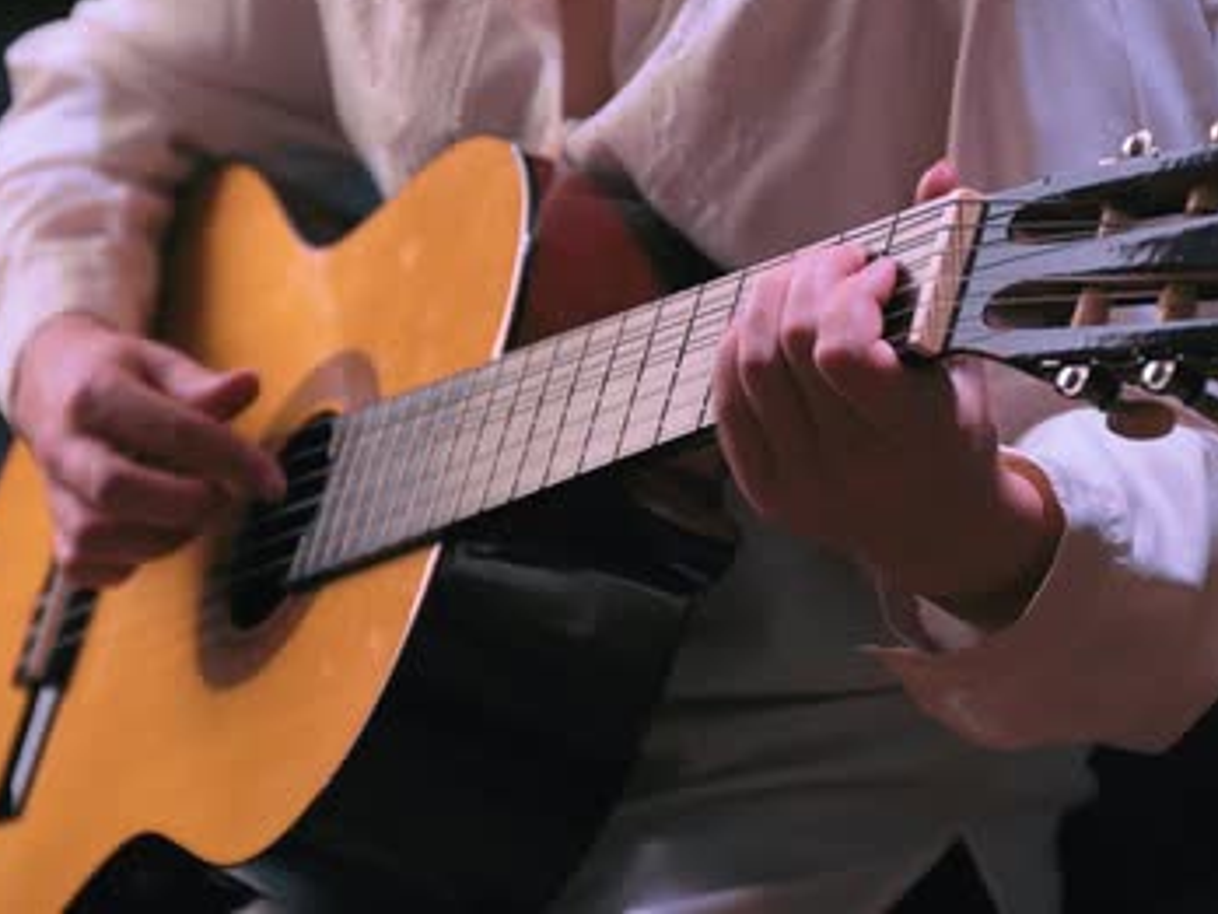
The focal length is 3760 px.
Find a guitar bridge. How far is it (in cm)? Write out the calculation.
Position in the image: (40, 688)
Edges: (5, 821), (68, 583)
Apparent span = sqrt((68 - 5)^2 + (821 - 583)^2) = 246 px
Actual span ≈ 12.7 cm
Distance from the camera = focal length * actual span / apparent span = 3760 * 12.7 / 246 = 194.1 cm
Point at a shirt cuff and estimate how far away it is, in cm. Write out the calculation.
Position in the image: (1023, 649)
Edges: (943, 719), (1121, 492)
Apparent span = sqrt((1121 - 943)^2 + (719 - 492)^2) = 288 px
Actual span ≈ 11.5 cm
Distance from the camera = focal length * actual span / apparent span = 3760 * 11.5 / 288 = 150.1 cm
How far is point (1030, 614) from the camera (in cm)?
147.2
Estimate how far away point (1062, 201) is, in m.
1.361
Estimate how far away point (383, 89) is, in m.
1.842
